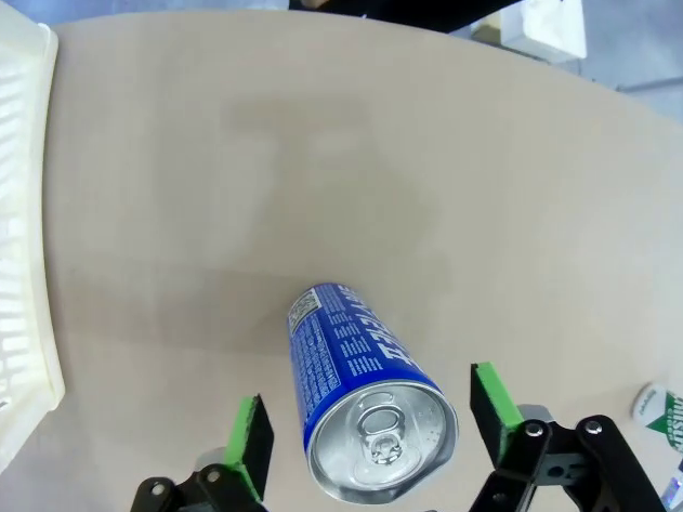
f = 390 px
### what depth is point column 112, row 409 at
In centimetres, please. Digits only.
22.8

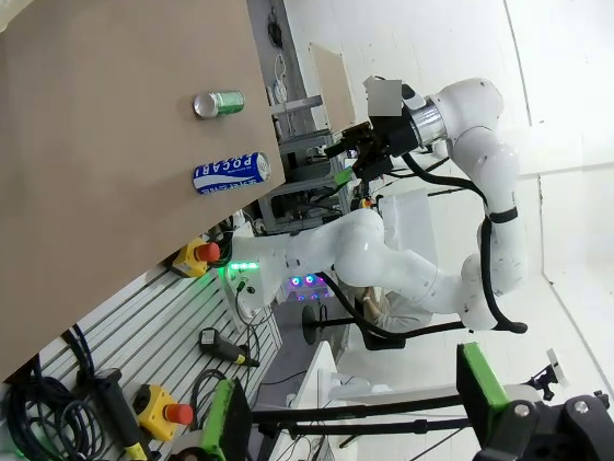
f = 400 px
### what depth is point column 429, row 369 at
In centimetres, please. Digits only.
323.1

